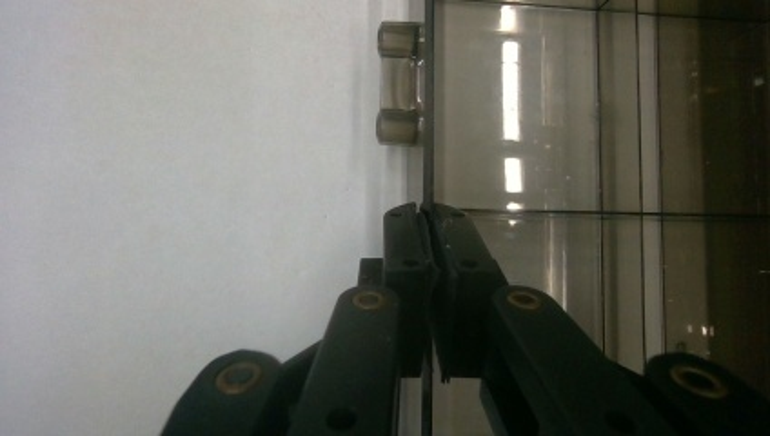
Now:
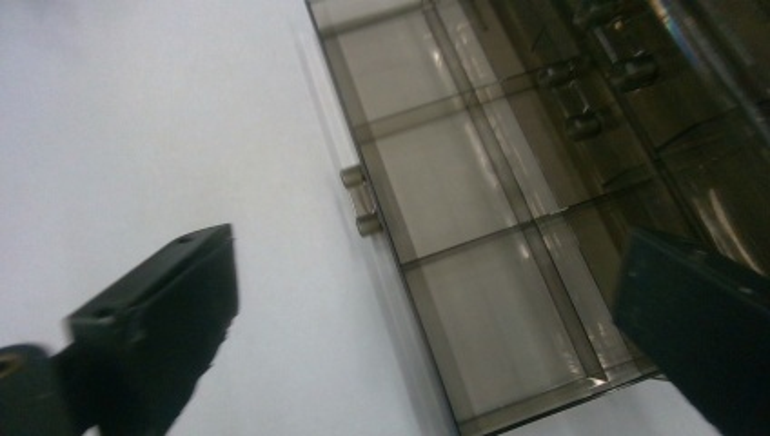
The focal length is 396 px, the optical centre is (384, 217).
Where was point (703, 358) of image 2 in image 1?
on the gripper
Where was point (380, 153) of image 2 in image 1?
[445, 25]
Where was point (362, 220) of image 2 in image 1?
[389, 117]
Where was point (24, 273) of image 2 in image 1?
out of view
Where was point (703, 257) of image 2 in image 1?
on the gripper
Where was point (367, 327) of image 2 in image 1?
[337, 275]
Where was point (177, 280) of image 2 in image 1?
on the gripper
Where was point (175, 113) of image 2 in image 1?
out of view
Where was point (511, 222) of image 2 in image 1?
[588, 201]
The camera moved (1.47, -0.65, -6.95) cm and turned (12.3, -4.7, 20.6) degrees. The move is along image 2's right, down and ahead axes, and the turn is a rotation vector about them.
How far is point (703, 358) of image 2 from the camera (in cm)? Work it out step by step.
In image 1: it moves with the camera, so can't triangulate
Estimated depth ≈ 6.8 cm
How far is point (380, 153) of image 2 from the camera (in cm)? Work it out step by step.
In image 1: (445, 25)
Lens distortion: small
Without the rotation = (445, 25) rotated by (-12.3, 4.7, -20.6) degrees = (420, 105)
Disparity in y = 105 − 153 = -48 px
Pixels from centre = 105 − 217 = -112 px
Depth = (focal length × move down − pixels from centre × move ahead) ÷ disparity = (396 × (-0.65) − (-112) × (-6.95)) ÷ (-48) = (-257.4 − 778.4) ÷ (-48) = -1035.8 ÷ (-48) = 21.6 cm
